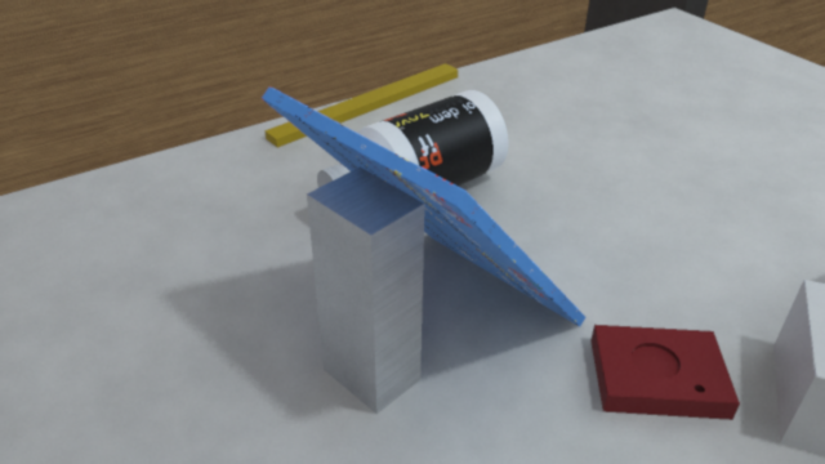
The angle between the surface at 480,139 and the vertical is 27°.
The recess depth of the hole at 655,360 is 0.3 cm.
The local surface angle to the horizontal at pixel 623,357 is 0°.
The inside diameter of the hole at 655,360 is 2.7 cm.
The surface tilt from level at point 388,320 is 90°.
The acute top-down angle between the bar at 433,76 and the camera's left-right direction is 41°.
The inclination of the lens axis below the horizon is 38°.
